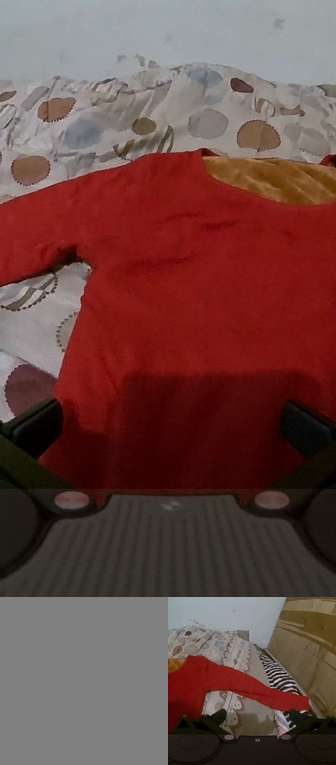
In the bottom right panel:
Q: Say the depth of the brown board at x=321, y=648. Roughly is fine.
A: 51 cm
Q: Which one is less deep in the scene, the spot at x=263, y=651 or the spot at x=184, y=646?
A: the spot at x=184, y=646
Q: ok so the spot at x=253, y=637 and the spot at x=280, y=641, which one is further away from the camera in this shot
A: the spot at x=253, y=637
Q: Depth-wise, how much farther is the spot at x=297, y=635 than the spot at x=193, y=693? Roughly is fine.
A: 52 cm
Q: Please estimate how far the spot at x=253, y=637 lies from the brown board at x=321, y=648. Roughly is fine.
A: 97 cm
Q: Please determine how far apart the spot at x=264, y=652 and the spot at x=193, y=693 are. Roughly is fine.
A: 107 cm
Q: What's the spatial distance between the spot at x=184, y=646 and the spot at x=297, y=635? Roughly is fine.
A: 88 cm
Q: The spot at x=264, y=652 — depth? Roughly is fine.
A: 117 cm
